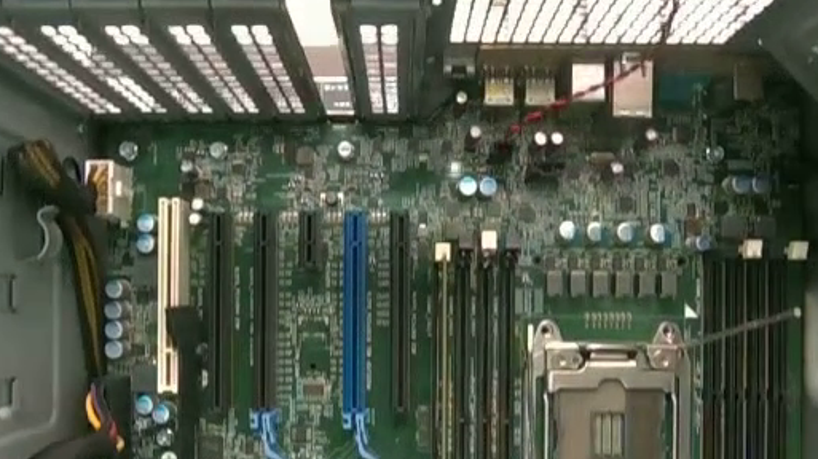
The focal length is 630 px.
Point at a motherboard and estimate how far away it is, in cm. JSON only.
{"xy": [461, 306], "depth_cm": 28.8}
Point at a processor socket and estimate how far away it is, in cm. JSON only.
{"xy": [606, 405], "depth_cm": 28.8}
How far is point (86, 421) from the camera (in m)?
0.29
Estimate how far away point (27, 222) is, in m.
0.24
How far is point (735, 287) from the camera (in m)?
0.29
